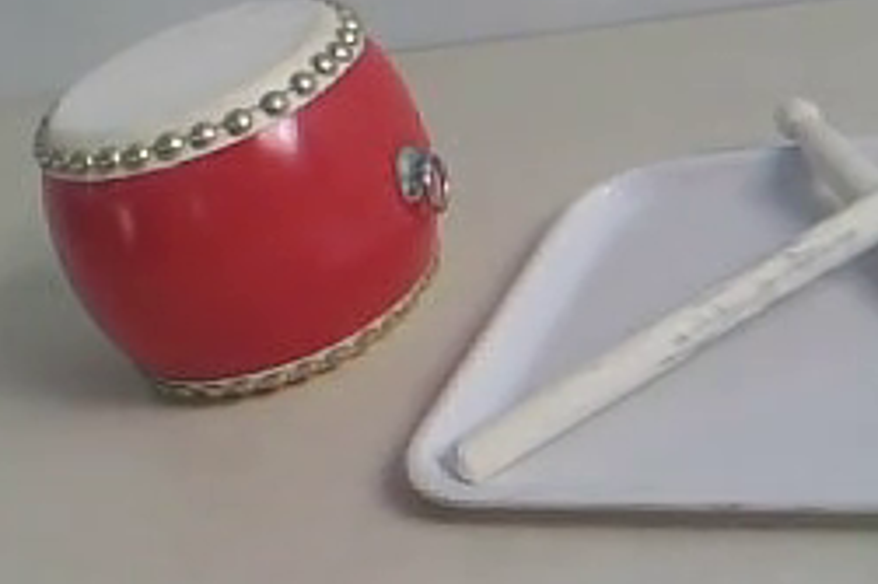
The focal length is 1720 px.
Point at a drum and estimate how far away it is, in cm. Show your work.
Position in the image: (246, 187)
Opposite edges: (74, 287), (415, 116)
Size in the image = √((415 − 74)² + (287 − 116)²) = 381 px
Physical size ≈ 13.4 cm
Distance = focal length × physical size ÷ size in the image = 1720 × 13.4 ÷ 381 = 60.5 cm
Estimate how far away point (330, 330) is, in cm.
60.0
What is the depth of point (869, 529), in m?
0.44
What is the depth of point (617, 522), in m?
0.48
